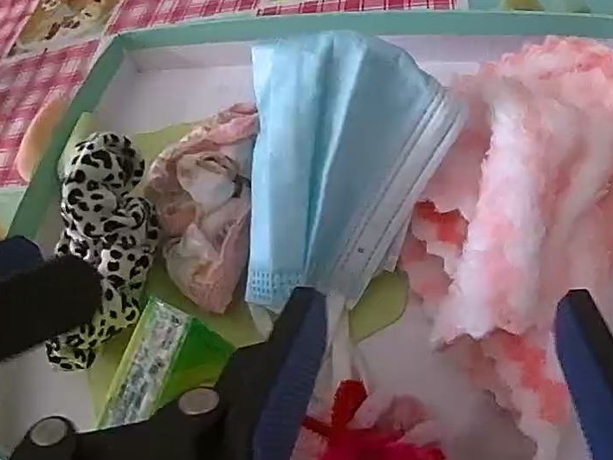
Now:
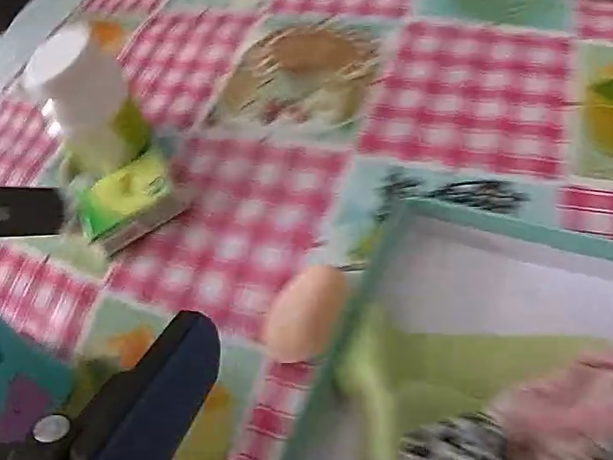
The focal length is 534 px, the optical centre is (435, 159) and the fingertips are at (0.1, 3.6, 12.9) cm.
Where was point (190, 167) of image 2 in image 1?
out of view
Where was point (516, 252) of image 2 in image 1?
[206, 59]
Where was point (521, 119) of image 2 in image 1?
out of view
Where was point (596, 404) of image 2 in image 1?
[226, 125]
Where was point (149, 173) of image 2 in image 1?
out of view
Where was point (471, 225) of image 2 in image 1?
[167, 44]
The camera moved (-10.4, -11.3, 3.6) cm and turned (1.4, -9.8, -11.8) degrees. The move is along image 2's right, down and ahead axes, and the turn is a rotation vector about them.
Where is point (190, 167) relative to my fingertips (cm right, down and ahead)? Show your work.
Same point in image 1: out of view, so can't triangulate
Estimated depth ≈ 31.7 cm
Right of the camera ≈ -15.8 cm
Down from the camera ≈ 0.5 cm
Offset = (right, down, depth) - fingertips = (-15.8, 0.5, 31.7) - (0.1, 3.6, 12.9) = (-15.9, -3.1, 18.8) cm
Would closing now pinch that exact spot? no
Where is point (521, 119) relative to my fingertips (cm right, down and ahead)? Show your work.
Same point in image 1: out of view, so can't triangulate
Estimated depth ≈ 31.6 cm
Right of the camera = (x - centre x) × depth / focal length = (521 - 435) × 31.6 / 534 = 5.1 cm
Down from the camera = (y - centre y) × depth / focal length = (119 - 159) × 31.6 / 534 = -2.4 cm
Offset = (right, down, depth) - fingertips = (5.1, -2.4, 31.6) - (0.1, 3.6, 12.9) = (5.0, -6.0, 18.7) cm
Would closing now pinch that exact spot? no
